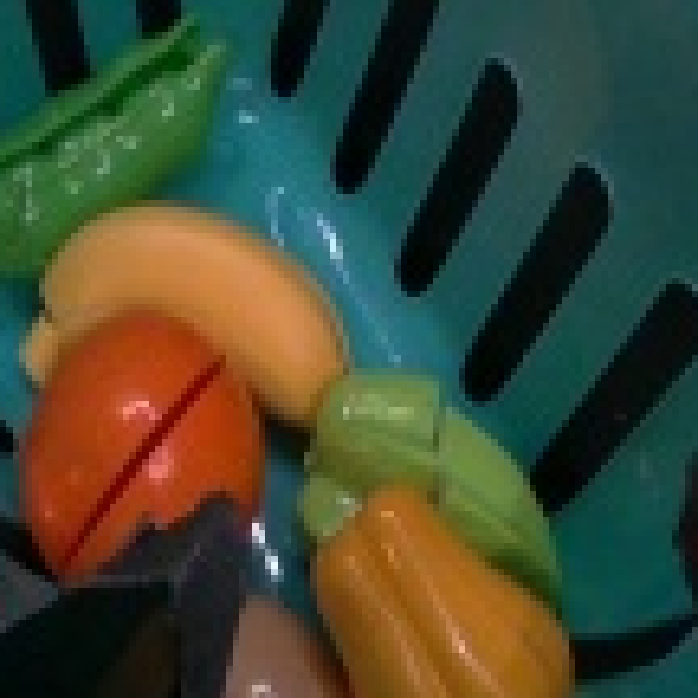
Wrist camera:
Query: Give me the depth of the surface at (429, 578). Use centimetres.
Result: ~22.0 centimetres
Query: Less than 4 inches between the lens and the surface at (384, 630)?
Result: no
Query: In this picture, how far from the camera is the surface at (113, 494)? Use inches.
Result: ~9.6 inches
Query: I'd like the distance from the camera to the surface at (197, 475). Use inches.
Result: ~9.8 inches
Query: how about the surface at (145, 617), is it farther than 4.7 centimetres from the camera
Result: yes
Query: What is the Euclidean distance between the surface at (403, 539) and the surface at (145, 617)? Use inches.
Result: ~4.8 inches
